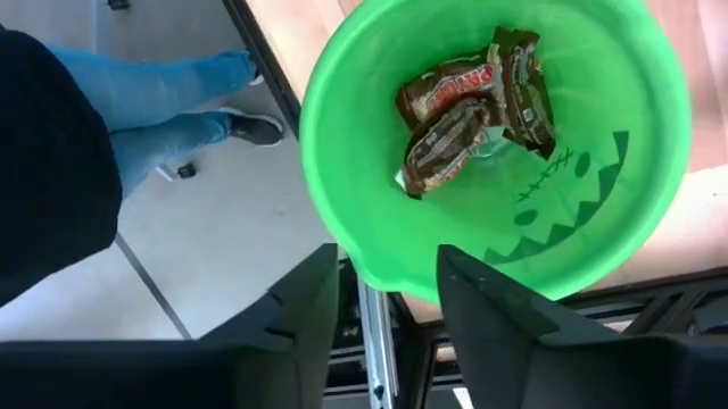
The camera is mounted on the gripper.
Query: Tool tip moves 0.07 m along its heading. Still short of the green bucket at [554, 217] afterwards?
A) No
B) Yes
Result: B)
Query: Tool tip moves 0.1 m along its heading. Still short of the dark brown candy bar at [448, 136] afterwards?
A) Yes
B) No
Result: A)
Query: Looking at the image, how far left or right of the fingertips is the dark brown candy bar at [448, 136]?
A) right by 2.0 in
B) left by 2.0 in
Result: A)
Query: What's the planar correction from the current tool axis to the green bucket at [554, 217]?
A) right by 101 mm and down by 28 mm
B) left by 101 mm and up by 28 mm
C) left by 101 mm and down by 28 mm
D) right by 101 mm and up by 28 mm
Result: A)
